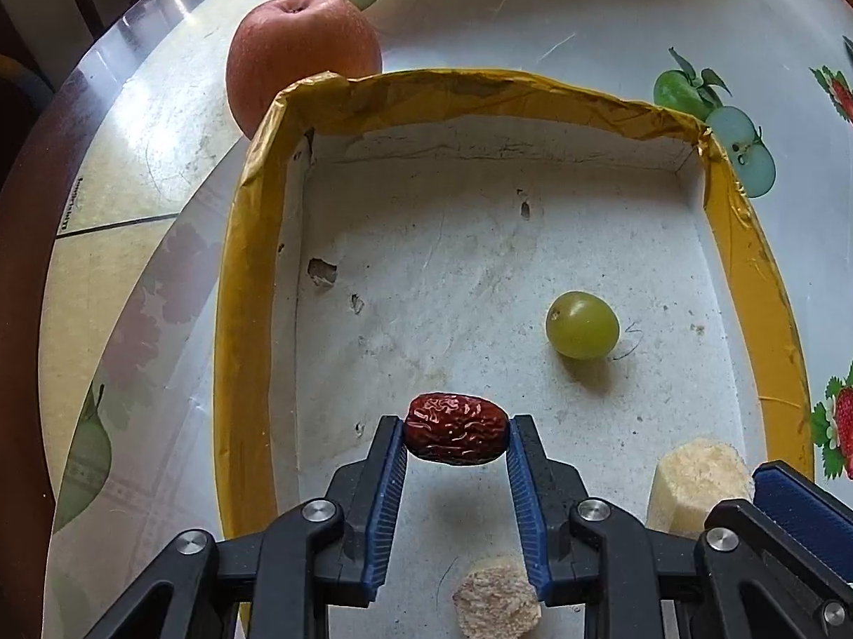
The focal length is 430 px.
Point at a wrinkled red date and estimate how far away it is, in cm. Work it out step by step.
Location: (446, 428)
Edges: (404, 423), (507, 435)
Size in pixels = √((507 − 404)² + (435 − 423)²) = 104 px
Actual size ≈ 2.8 cm
Distance = focal length × actual size / size in pixels = 430 × 2.8 / 104 = 11.6 cm
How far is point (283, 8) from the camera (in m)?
0.129
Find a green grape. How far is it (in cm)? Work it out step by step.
Location: (583, 330)
Edges: (582, 292), (582, 359)
Size in pixels = 359 − 292 = 67 px
Actual size ≈ 2.4 cm
Distance = focal length × actual size / size in pixels = 430 × 2.4 / 67 = 15.4 cm
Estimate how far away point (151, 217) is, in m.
0.195
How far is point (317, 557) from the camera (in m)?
0.070
